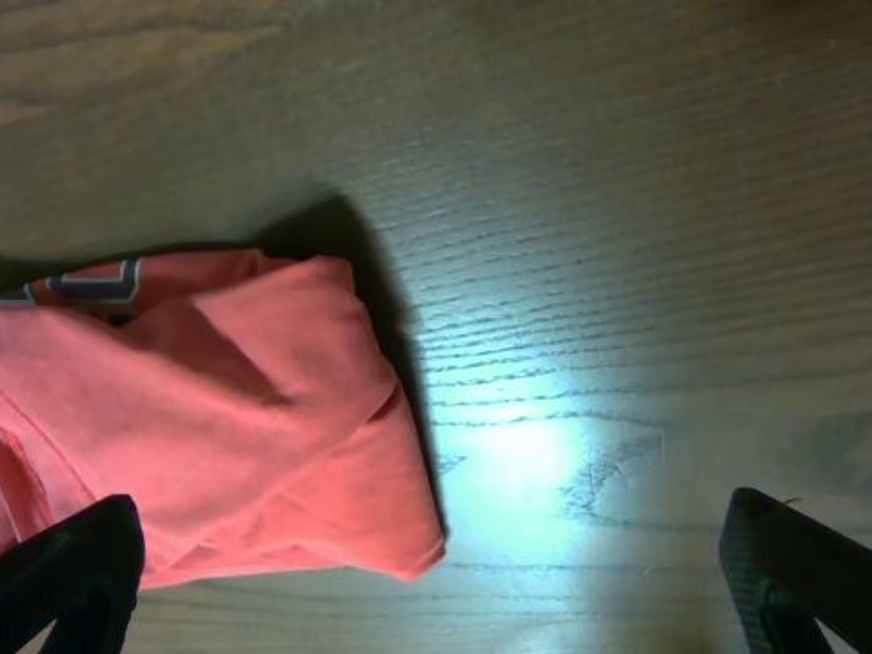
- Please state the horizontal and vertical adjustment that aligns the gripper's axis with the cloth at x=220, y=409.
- 7.9 cm left / 5.2 cm down
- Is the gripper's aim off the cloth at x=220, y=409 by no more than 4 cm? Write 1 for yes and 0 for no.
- 0
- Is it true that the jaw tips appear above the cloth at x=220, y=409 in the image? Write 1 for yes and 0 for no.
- 0
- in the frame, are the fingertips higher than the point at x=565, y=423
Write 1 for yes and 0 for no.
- 0
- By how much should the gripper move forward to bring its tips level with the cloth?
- 11.8 cm
